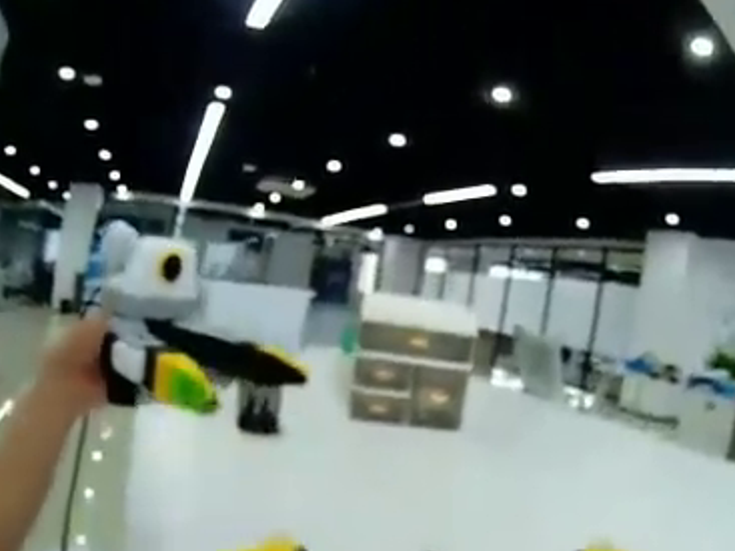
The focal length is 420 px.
Q: Tell me the distance from the viewpoint to the surface at (429,457). Measure in m.
A: around 0.66 m
Q: the depth at the surface at (687,375) (m)?
A: around 2.32 m
Q: which of the surface at (407,449) and the surface at (527,277) does the camera see from farther away
A: the surface at (527,277)
Q: Distance of the surface at (149,425) from the lens (m)?
A: around 0.63 m
Q: Quick sanity check: the surface at (727,291) more than 2 m out from the camera? (yes/no)
A: yes
Q: Please tell me the depth of the surface at (719,299) as seen from the camera. Measure in m.
A: around 3.82 m
